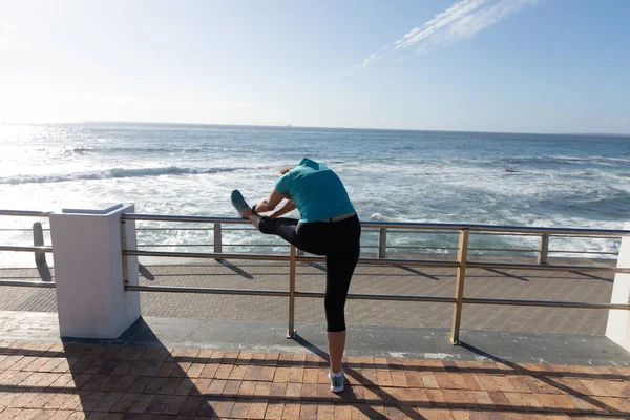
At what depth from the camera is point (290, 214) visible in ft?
52.7

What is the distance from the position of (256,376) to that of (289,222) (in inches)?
46.6

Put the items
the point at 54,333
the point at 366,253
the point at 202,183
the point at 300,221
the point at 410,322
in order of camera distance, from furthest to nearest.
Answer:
the point at 202,183, the point at 366,253, the point at 410,322, the point at 54,333, the point at 300,221

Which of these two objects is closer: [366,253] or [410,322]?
[410,322]

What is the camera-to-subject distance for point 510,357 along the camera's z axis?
12.2 feet

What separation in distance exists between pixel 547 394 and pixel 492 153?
73614 millimetres

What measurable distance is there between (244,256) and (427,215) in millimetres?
16598

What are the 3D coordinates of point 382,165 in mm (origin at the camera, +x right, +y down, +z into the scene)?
(6756, -4451, 43656)

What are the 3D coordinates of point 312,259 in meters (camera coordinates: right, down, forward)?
(-0.02, 0.43, 3.80)

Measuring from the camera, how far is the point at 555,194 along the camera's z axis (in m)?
27.3

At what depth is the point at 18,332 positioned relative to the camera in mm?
3873

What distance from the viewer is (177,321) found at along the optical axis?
4219mm

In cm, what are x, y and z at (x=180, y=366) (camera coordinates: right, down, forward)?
(-104, 121, 338)

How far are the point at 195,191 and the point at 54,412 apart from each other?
2247 cm

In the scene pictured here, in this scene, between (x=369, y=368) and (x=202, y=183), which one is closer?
(x=369, y=368)

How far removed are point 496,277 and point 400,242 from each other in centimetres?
554

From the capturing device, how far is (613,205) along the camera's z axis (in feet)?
78.9

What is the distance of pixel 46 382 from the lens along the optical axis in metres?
3.13

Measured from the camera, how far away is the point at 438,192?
26.0 metres

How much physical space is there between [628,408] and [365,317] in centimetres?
383

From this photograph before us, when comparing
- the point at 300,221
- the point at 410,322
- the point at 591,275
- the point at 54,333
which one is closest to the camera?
the point at 300,221

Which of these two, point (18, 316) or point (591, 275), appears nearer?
point (18, 316)

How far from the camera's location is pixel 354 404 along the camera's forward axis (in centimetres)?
298
